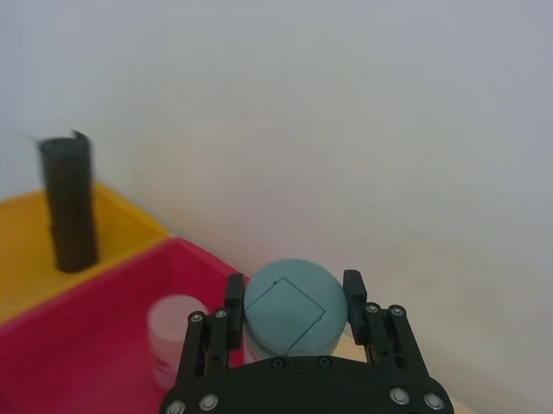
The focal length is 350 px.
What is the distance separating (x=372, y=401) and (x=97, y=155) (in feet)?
2.041

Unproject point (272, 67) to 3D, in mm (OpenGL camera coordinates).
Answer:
(-4, 145, -357)

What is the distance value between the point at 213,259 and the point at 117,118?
0.975ft

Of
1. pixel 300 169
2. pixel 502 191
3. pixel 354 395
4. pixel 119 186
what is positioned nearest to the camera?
pixel 354 395

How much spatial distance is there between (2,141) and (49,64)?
16.5cm

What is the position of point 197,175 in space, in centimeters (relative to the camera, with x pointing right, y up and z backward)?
(-10.8, 4.3, -47.5)

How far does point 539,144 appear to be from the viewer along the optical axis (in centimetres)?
24.2

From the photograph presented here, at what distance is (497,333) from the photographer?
299 millimetres

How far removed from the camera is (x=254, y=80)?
373 millimetres

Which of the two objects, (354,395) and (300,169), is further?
(300,169)

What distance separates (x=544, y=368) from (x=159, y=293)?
1.260 ft

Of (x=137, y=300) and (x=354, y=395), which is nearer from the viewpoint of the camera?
(x=354, y=395)

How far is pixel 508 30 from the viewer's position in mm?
238

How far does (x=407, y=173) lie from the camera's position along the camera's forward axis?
1.006ft

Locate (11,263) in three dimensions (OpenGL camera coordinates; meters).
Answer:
(-0.303, -0.064, -0.392)

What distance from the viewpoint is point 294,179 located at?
381 millimetres

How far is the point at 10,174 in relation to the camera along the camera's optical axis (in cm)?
54.3

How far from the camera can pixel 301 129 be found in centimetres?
35.7

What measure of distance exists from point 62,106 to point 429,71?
23.91 inches

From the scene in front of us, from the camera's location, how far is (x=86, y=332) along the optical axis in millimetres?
336

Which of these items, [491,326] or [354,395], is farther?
[491,326]

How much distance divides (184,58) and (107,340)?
33.1 cm

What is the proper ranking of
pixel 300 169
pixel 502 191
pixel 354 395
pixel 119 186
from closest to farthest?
pixel 354 395 < pixel 502 191 < pixel 300 169 < pixel 119 186
